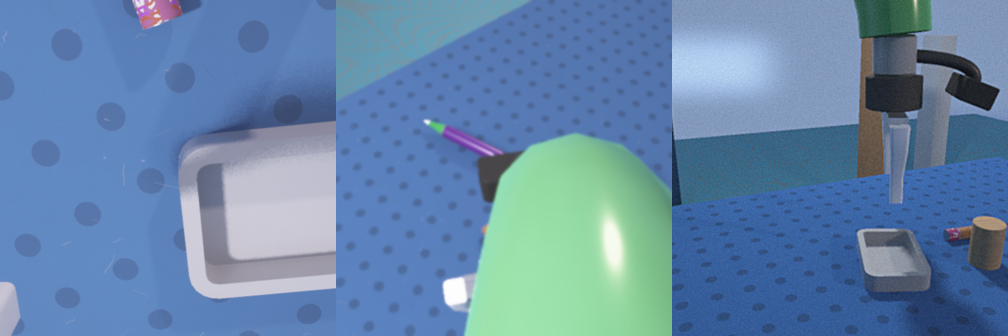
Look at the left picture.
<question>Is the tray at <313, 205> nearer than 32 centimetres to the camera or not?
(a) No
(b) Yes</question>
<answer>b</answer>
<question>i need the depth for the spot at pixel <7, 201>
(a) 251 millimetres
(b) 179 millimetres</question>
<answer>b</answer>
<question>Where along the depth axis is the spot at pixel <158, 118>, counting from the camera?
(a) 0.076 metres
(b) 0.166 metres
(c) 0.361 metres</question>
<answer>b</answer>
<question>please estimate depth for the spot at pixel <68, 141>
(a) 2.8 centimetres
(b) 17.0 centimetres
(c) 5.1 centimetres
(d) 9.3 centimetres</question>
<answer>b</answer>
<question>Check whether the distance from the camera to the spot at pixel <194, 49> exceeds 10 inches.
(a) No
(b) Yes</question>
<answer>a</answer>
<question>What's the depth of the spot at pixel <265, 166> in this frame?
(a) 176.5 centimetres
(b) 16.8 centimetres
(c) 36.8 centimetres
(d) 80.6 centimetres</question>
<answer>b</answer>
